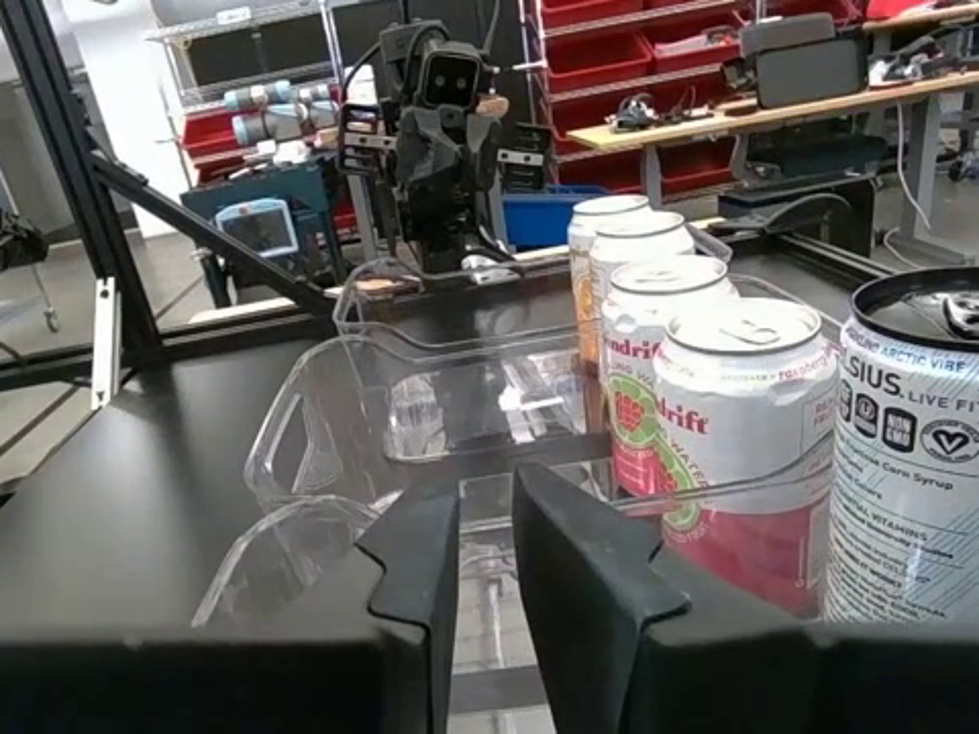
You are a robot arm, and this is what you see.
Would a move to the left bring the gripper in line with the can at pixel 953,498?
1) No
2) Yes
1
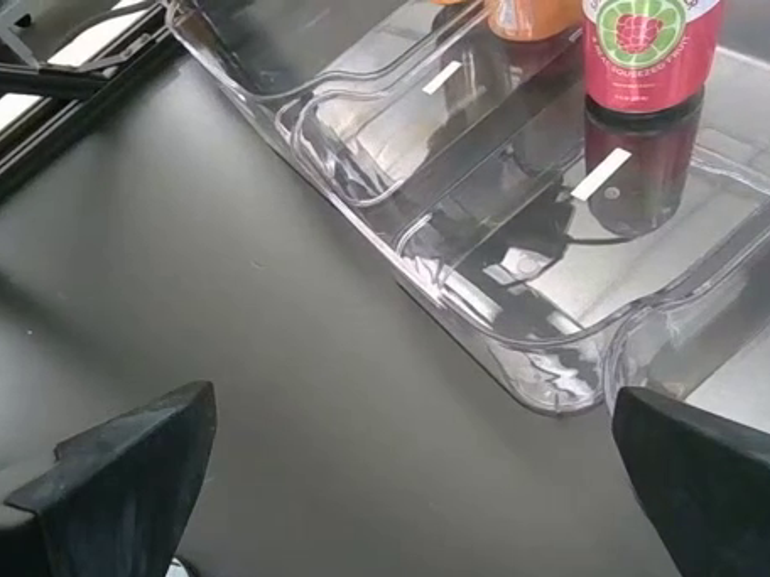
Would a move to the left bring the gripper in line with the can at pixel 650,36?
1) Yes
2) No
2
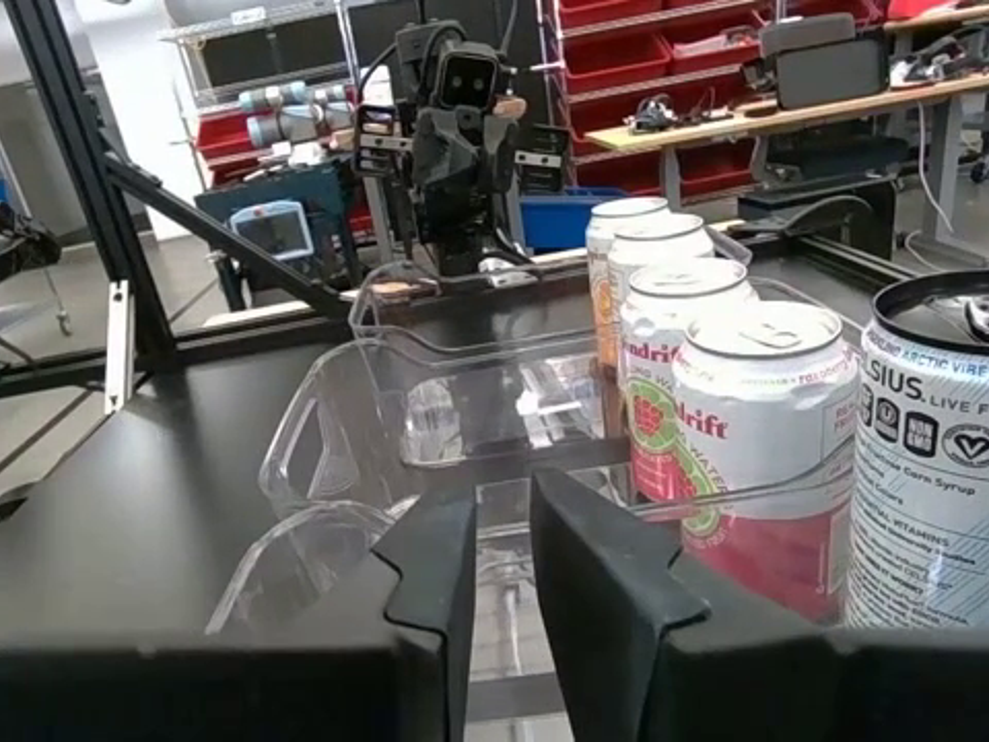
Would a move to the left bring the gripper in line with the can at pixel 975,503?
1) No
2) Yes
1
